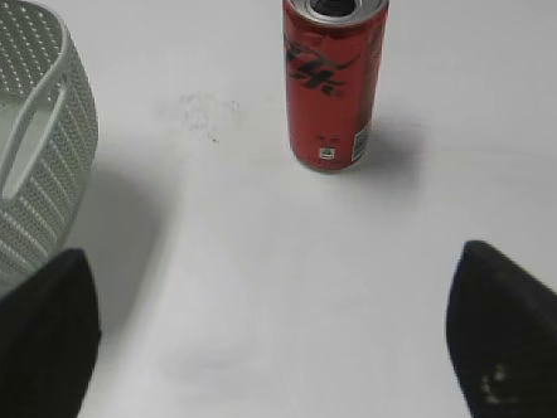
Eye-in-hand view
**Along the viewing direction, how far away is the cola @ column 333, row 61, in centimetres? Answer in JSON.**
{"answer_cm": 30.3}

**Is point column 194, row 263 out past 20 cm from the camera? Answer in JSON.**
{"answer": true}

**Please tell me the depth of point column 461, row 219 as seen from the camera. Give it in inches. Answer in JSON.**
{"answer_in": 15.0}

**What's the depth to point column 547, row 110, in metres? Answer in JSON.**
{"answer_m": 0.411}

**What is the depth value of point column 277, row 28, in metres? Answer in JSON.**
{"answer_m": 0.453}

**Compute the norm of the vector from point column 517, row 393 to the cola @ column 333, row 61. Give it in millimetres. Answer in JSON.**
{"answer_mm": 231}

